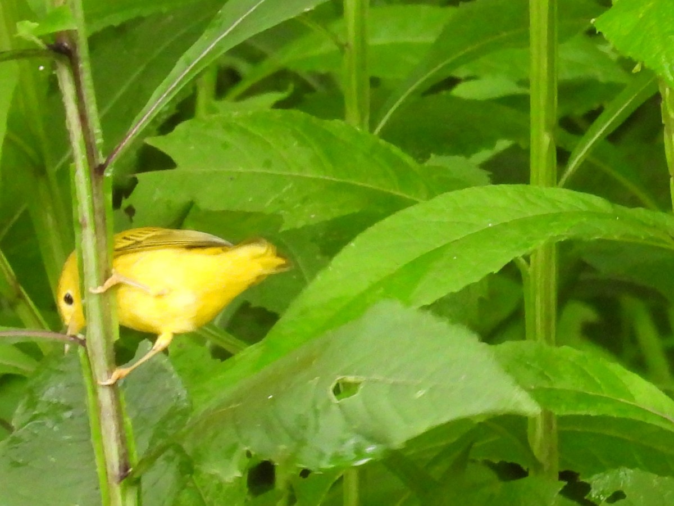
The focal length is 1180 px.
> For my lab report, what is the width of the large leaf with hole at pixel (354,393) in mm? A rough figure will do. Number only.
63
